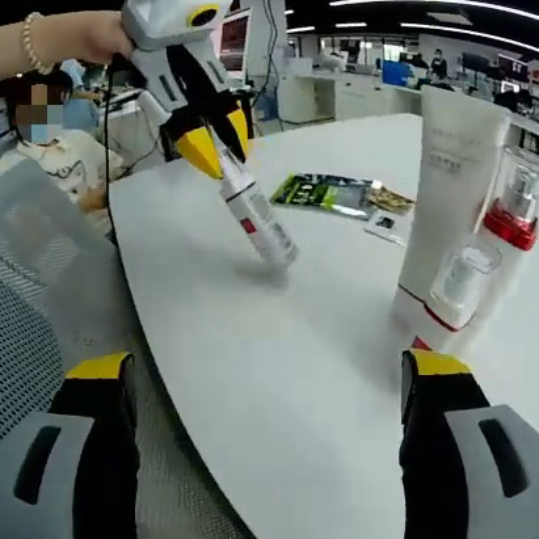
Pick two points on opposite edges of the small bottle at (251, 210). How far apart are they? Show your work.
Actual span ≈ 3.3 cm
Edge pixels: (236, 220), (266, 201)
Span in pixels = √((266 − 236)² + (220 − 201)²) = 36 px
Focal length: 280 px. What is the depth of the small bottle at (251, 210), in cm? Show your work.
Distance from the camera = focal length × actual span / span in pixels = 280 × 3.3 / 36 = 25.7 cm
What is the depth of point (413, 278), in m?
0.20
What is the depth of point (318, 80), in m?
3.38
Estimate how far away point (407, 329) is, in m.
0.21
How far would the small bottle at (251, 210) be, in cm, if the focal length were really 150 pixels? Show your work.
Distance from the camera = focal length × actual span / span in pixels = 150 × 3.3 / 36 = 13.8 cm
